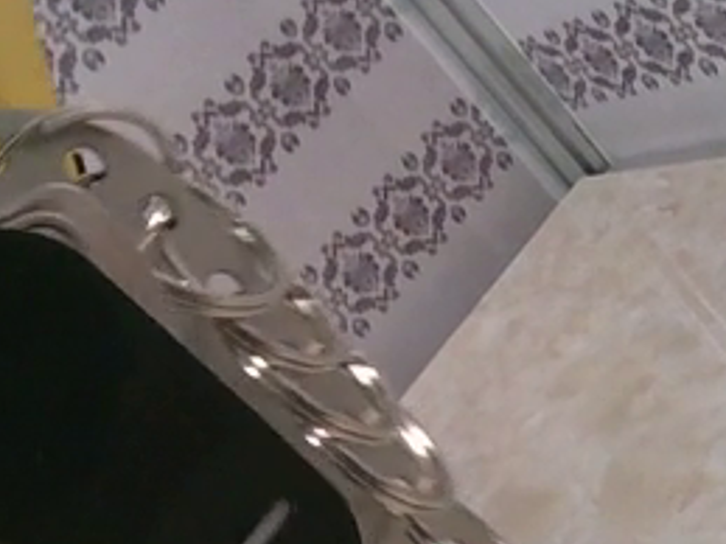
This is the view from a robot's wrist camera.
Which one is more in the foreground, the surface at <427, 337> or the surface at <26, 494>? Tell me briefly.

The surface at <26, 494>, it seems.

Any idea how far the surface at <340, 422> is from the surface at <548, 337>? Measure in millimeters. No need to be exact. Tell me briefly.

approx 603 mm

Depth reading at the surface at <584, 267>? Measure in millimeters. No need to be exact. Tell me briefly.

About 724 mm.

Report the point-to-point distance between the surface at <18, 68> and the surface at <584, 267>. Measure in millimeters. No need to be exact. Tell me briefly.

My estimate is 630 mm.

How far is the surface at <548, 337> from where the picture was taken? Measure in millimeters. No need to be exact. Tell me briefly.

It's 690 mm away.

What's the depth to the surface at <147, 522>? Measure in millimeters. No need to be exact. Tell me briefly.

Roughly 93 mm from the viewpoint.

